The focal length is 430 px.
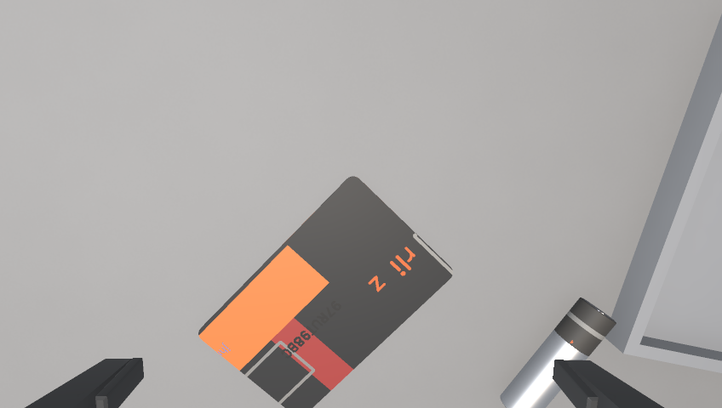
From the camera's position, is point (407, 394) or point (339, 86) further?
point (407, 394)

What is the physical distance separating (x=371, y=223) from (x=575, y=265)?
0.079 metres

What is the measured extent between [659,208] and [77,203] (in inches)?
8.18

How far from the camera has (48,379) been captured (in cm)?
16.7

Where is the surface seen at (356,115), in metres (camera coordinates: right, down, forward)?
(-0.002, -0.031, 0.149)

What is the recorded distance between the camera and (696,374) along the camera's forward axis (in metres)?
0.173

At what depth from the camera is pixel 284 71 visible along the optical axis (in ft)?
0.479

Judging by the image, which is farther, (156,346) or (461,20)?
(156,346)

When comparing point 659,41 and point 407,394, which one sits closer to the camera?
point 659,41

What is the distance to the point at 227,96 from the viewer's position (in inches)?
5.79

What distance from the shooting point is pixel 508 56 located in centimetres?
14.7

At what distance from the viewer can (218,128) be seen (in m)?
0.149

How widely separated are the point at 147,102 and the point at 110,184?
1.27 inches

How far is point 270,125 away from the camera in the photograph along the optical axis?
0.149m

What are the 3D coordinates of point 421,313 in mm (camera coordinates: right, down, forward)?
(23, 42, 165)

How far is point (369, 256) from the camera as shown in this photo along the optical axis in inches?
6.26

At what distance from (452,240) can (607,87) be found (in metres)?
0.075
